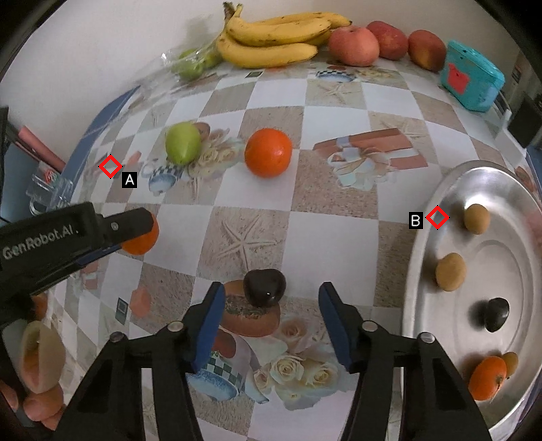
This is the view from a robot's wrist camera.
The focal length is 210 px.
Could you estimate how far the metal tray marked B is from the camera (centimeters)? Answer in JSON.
{"value_cm": 10.1}
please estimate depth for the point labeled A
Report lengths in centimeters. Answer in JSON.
{"value_cm": 25.3}
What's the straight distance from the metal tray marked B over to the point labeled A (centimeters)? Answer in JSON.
{"value_cm": 40.9}
